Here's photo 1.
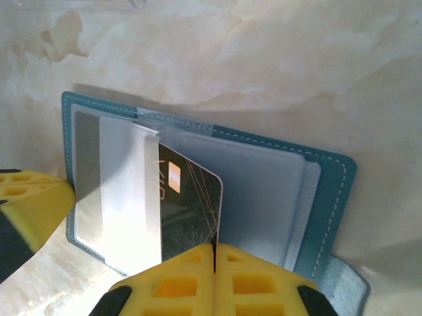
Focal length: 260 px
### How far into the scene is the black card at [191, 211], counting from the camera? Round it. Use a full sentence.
From the lens, the black card at [191, 211] is about 11cm away.

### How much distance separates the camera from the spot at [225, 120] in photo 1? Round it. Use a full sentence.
The distance between the lens and the spot at [225, 120] in photo 1 is 12cm.

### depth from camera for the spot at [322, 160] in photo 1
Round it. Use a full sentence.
The spot at [322, 160] in photo 1 appears at a camera distance of 10cm.

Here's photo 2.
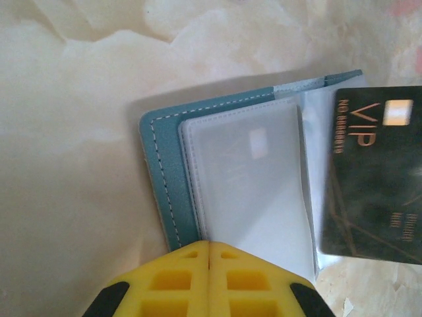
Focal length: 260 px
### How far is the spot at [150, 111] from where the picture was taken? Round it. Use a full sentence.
The spot at [150, 111] is at a depth of 8cm.

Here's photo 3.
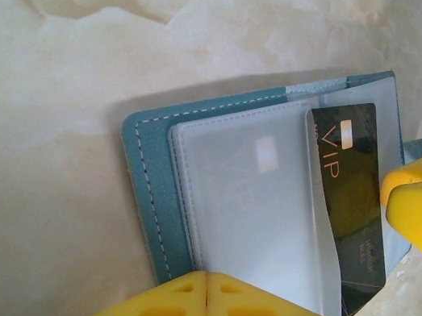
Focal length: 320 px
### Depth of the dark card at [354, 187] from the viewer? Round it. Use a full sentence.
From where the picture was taken, the dark card at [354, 187] is about 13cm away.

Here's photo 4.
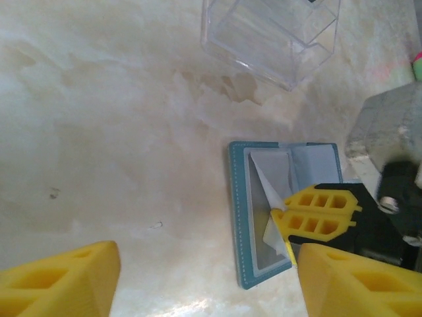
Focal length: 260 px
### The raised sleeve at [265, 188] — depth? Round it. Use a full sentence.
The camera sees the raised sleeve at [265, 188] at a depth of 20cm.

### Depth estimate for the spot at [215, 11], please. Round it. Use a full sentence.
The spot at [215, 11] lies at roughly 21cm from the camera.

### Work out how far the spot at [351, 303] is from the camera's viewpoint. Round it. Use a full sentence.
Measured from the camera, the spot at [351, 303] is 6cm away.

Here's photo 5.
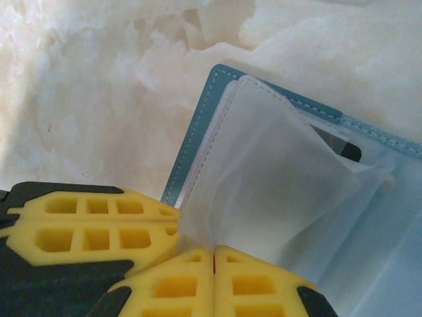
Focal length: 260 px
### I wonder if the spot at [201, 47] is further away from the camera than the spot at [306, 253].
Yes.

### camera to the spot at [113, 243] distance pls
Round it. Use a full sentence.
The picture puts the spot at [113, 243] at a depth of 8cm.

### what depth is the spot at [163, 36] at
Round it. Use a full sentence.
The depth of the spot at [163, 36] is 14cm.

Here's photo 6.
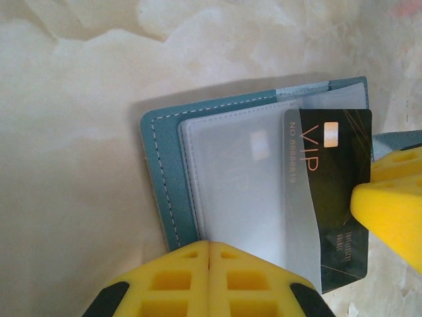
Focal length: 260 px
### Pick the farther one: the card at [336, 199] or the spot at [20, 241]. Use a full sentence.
Of the two, the card at [336, 199] and the spot at [20, 241], the farther is the card at [336, 199].

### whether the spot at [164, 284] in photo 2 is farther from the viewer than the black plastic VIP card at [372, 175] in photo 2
No.

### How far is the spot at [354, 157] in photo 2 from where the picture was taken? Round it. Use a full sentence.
The depth of the spot at [354, 157] in photo 2 is 12cm.

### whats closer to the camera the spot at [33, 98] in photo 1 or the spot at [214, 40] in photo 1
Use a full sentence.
Comparing the spot at [33, 98] in photo 1 with the spot at [214, 40] in photo 1, the nearer to the camera is the spot at [214, 40] in photo 1.

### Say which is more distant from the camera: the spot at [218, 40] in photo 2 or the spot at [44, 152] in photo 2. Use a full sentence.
Between the spot at [218, 40] in photo 2 and the spot at [44, 152] in photo 2, the one lying at greater depth is the spot at [218, 40] in photo 2.

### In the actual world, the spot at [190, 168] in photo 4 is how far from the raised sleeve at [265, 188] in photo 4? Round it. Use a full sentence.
Measured in 3D, the distance from the spot at [190, 168] in photo 4 to the raised sleeve at [265, 188] in photo 4 is 6cm.

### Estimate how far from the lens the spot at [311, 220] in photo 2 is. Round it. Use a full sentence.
The camera is separated from the spot at [311, 220] in photo 2 by 12cm.

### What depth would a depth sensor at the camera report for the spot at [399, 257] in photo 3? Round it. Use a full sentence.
Relative to the camera, the spot at [399, 257] in photo 3 sits at a depth of 16cm.

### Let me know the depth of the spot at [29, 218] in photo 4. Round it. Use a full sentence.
From where the picture was taken, the spot at [29, 218] in photo 4 is about 12cm away.

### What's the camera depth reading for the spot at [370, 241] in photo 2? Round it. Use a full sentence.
The spot at [370, 241] in photo 2 lies at roughly 12cm from the camera.

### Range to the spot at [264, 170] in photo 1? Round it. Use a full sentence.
The distance from the camera to the spot at [264, 170] in photo 1 is 11cm.

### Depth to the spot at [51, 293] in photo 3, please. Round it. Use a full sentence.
From where the picture was taken, the spot at [51, 293] in photo 3 is about 7cm away.

